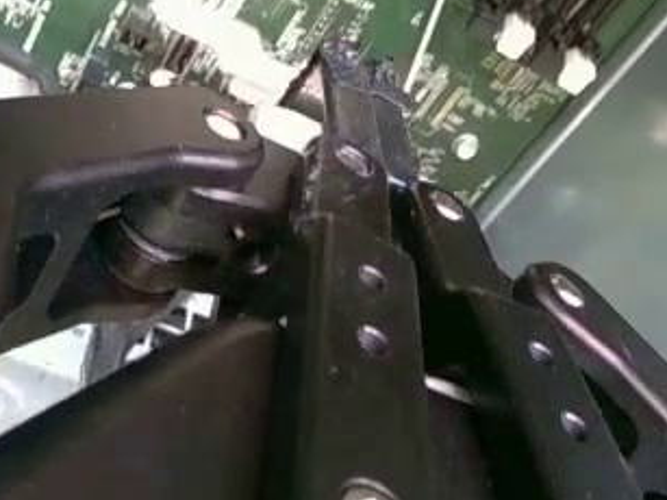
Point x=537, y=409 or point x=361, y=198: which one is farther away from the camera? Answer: point x=361, y=198
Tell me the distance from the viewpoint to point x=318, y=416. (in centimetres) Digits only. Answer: 7.1
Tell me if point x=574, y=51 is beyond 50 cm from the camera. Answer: No.
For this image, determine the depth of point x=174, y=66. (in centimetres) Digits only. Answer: 22.3
